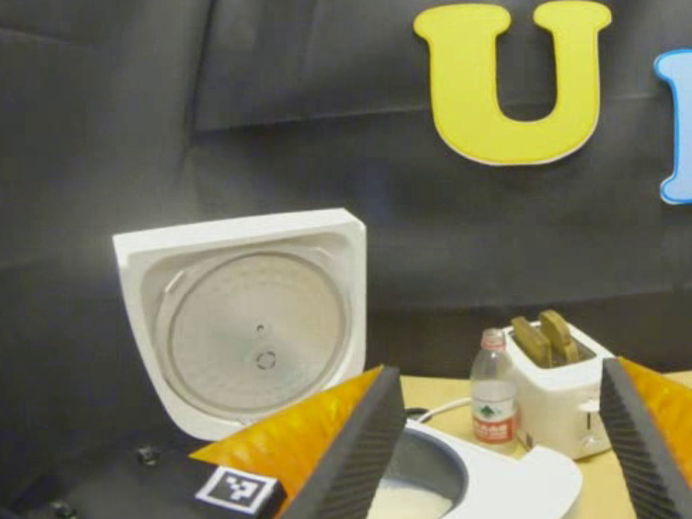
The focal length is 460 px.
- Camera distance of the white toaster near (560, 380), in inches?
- 20.9 in or so.
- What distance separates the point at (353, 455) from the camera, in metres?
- It's about 0.113 m away.
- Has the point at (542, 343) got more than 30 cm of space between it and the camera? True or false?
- true
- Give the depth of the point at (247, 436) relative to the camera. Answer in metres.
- About 0.118 m from the camera.
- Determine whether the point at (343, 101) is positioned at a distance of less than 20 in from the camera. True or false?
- false
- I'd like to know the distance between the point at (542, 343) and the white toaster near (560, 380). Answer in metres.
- Close to 0.084 m.
